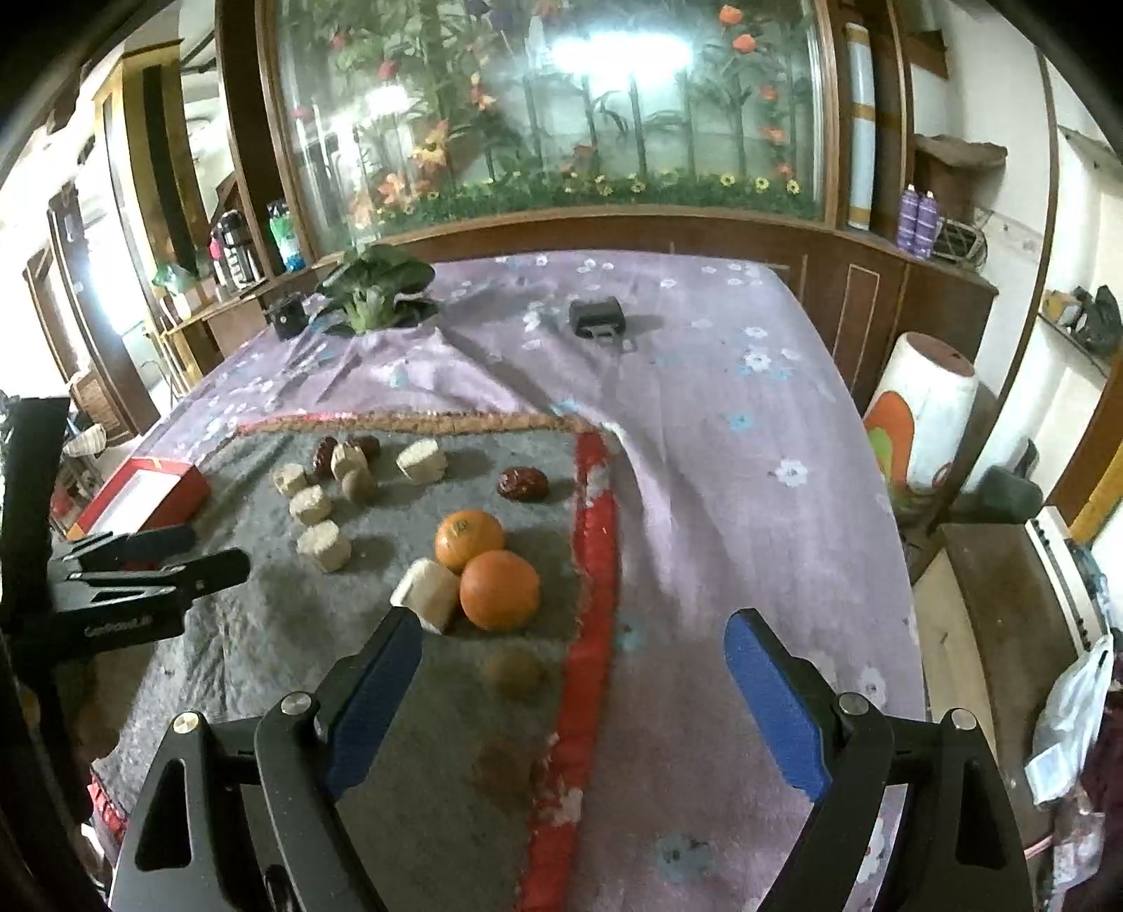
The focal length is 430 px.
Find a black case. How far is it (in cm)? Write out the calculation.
Pixel: (597, 316)
Opposite edges: (568, 318), (625, 318)
Apparent size = 625 − 568 = 57 px
Actual size ≈ 5.2 cm
Depth = focal length × actual size ÷ apparent size = 430 × 5.2 ÷ 57 = 39.2 cm
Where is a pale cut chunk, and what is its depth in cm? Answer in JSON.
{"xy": [427, 593], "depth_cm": 17.8}
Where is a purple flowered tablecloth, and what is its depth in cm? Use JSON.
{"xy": [702, 436], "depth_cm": 26.9}
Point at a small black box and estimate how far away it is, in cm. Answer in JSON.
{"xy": [286, 316], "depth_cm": 53.0}
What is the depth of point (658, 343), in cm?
36.4
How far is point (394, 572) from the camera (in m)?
0.215
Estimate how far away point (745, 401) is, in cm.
28.7
